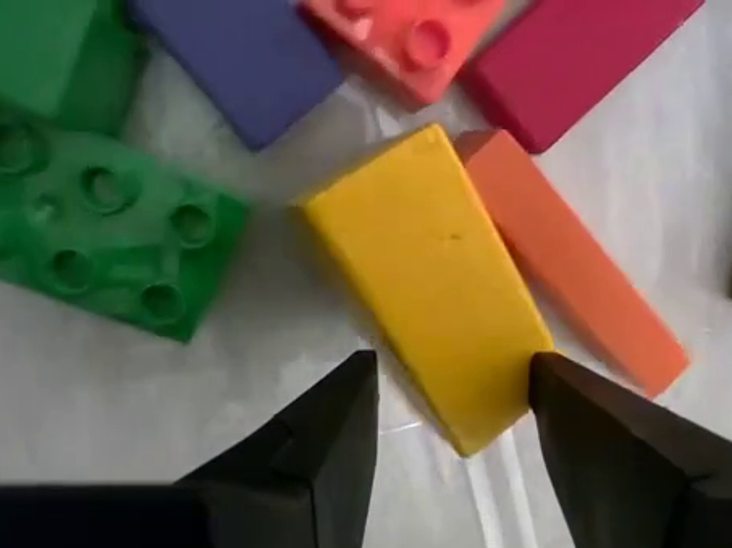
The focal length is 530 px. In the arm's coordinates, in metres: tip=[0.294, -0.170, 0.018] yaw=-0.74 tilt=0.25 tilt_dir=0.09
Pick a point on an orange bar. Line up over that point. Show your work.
Orange bar: at (577, 299)
Where the gripper would land: (449, 381)
Error right in the picture ≈ 0.031 m
Error up in the picture ≈ 0.015 m
Picture right, in the arm's axes = (cos(yaw), sin(yaw)) = (cos(-0.74), sin(-0.74)) = (0.738, -0.674)
Picture up, in the arm's axes = (-sin(yaw), cos(yaw)) = (0.674, 0.738)
Move = error right × picture right + error up × picture up = 0.031 × (0.738, -0.674) + 0.015 × (0.674, 0.738) = (0.033, -0.010) m
New position = tip + move = (0.294, -0.170) + (0.033, -0.010) = (0.327, -0.180) m
Length of the move = √(0.033² + (-0.010)²) = 0.034 m
Lined up to begin with (within 0.02 m)? 0.034 ≥ 0.02, so no
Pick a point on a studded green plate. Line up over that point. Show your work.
Studded green plate: at (46, 219)
Where the gripper would land: (449, 381)
Error right in the picture ≈ -0.072 m
Error up in the picture ≈ 0.033 m
Picture right, in the arm's axes = (cos(yaw), sin(yaw)) = (cos(-0.74), sin(-0.74)) = (0.738, -0.674)
Picture up, in the arm's axes = (-sin(yaw), cos(yaw)) = (0.674, 0.738)
Move = error right × picture right + error up × picture up = -0.072 × (0.738, -0.674) + 0.033 × (0.674, 0.738) = (-0.031, 0.073) m
New position = tip + move = (0.294, -0.170) + (-0.031, 0.073) = (0.263, -0.097) m
Length of the move = √((-0.031)² + 0.073²) = 0.079 m
Lined up to begin with (within 0.02 m)? 0.079 ≥ 0.02, so no
